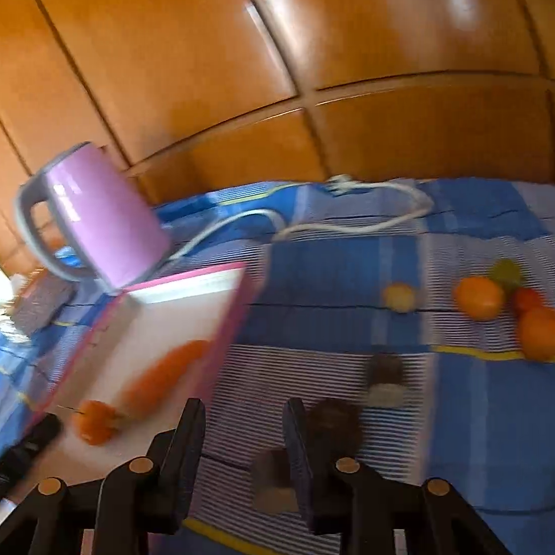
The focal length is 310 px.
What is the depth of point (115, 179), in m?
0.39
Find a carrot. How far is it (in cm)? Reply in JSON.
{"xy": [145, 393], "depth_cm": 23.4}
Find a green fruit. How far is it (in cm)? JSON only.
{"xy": [505, 270], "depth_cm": 18.0}
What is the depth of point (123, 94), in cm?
43.0
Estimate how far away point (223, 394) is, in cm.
23.7
